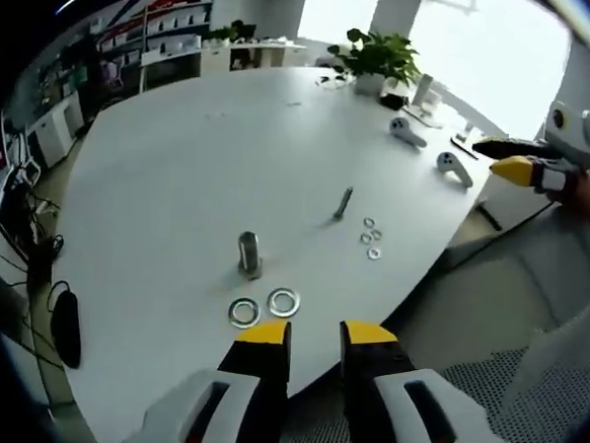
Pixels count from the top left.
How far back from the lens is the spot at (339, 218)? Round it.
32 cm

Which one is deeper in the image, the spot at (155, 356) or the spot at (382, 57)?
the spot at (382, 57)

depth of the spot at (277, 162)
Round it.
40 cm

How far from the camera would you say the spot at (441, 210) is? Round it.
38 cm

